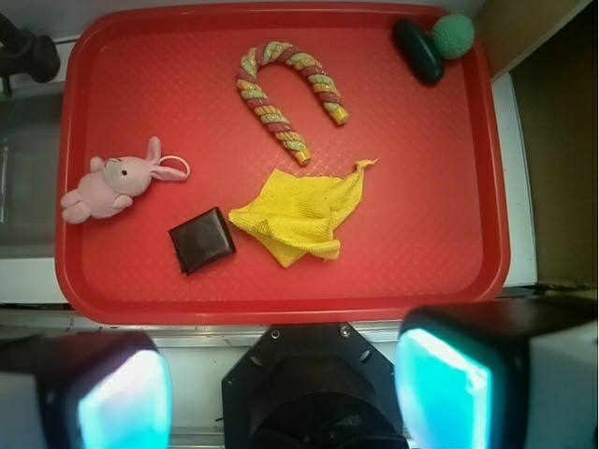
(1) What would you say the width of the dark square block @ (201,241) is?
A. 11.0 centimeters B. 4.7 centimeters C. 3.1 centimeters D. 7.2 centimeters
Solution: B
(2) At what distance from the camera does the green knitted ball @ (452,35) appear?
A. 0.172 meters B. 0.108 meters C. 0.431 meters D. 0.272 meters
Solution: D
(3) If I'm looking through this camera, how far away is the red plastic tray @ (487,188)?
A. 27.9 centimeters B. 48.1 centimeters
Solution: A
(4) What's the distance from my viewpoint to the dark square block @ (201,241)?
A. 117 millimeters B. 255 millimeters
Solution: B
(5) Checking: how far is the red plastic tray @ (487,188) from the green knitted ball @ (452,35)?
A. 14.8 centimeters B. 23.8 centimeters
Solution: A
